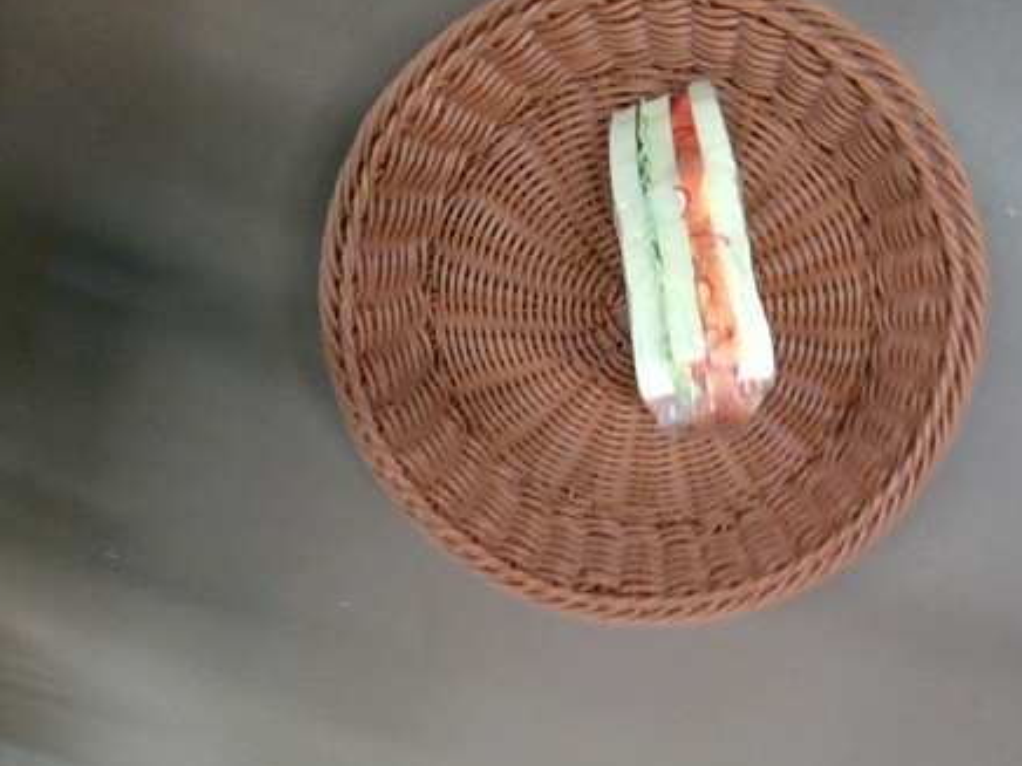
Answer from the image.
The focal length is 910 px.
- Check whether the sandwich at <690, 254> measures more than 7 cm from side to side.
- No
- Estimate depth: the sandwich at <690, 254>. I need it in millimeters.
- Depth: 349 mm.
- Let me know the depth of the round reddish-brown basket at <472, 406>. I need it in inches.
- Maybe 18.2 in.
